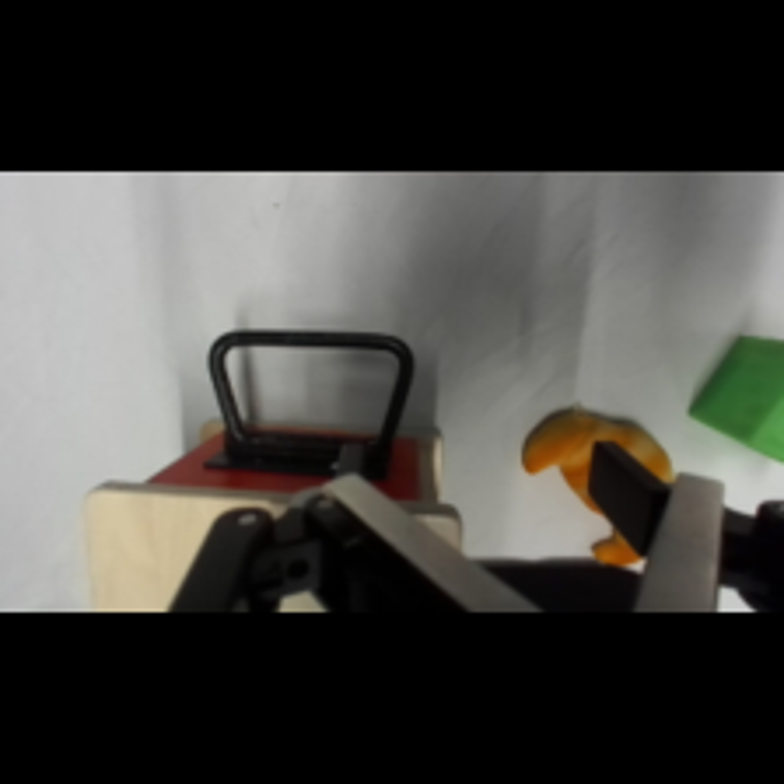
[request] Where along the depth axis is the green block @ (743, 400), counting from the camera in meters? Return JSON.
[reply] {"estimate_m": 0.228}
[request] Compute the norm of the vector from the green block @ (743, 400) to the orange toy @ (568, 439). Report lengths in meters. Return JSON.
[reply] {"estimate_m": 0.091}
